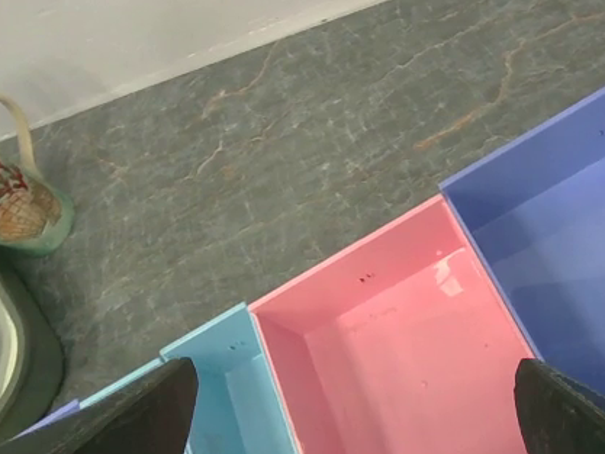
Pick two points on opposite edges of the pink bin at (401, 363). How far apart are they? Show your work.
Physical size ≈ 16.3 cm
Edge pixels: (289, 420), (511, 318)
Size in the image = √((511 - 289)² + (420 - 318)²) = 244 px
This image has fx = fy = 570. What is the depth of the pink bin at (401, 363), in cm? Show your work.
Distance from the camera = focal length × physical size / size in the image = 570 × 16.3 / 244 = 38.1 cm
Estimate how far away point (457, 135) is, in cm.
45.2
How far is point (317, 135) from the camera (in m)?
0.507
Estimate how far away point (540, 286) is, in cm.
38.7
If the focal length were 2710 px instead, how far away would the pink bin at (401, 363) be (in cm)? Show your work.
Distance from the camera = focal length × physical size / size in the image = 2710 × 16.3 / 244 = 181.0 cm
